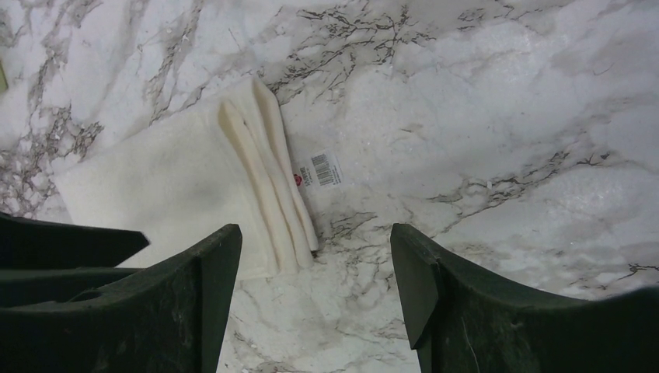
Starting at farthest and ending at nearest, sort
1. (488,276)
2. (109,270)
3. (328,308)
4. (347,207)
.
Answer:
(328,308)
(347,207)
(109,270)
(488,276)

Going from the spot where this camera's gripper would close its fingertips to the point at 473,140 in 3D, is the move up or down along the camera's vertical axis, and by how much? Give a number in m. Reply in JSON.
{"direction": "up", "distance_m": 0.048}

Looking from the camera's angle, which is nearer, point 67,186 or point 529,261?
point 529,261

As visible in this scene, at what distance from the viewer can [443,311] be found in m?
0.088

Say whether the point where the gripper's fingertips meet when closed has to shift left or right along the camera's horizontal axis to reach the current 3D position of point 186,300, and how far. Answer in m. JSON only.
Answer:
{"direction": "left", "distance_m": 0.033}

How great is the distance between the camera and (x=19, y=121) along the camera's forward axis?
42.1 centimetres

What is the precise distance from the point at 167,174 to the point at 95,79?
129 millimetres

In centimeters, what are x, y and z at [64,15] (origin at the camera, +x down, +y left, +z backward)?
(-17.8, 27.4, -34.2)

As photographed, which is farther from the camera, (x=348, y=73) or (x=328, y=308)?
(x=328, y=308)

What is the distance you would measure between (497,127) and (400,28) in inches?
3.38

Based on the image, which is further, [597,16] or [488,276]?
[597,16]

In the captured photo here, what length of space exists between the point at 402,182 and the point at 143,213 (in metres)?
0.282

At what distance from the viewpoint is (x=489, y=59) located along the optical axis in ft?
0.640

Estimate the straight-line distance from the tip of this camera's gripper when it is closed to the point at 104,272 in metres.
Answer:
0.112

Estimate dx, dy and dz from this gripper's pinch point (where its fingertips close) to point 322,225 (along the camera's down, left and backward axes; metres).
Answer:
(0.011, 0.000, -0.119)

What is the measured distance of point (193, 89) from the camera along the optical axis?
0.957 ft

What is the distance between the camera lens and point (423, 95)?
215 mm

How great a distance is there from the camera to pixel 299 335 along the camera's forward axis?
30.4 centimetres

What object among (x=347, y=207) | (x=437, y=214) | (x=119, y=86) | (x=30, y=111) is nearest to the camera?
(x=437, y=214)

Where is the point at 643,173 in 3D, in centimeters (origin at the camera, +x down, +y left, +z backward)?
(-0.8, -16.6, -17.7)

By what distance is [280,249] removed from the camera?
0.291 metres

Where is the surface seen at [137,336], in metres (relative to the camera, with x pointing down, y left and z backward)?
(0.030, 0.040, -0.068)

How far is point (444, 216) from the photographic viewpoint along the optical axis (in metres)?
0.227

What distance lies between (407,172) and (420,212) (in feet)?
0.096

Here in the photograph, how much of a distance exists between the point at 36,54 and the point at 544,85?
1.639ft

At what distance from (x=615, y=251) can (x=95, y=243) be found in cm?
32.7

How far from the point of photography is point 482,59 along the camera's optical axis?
0.197 m
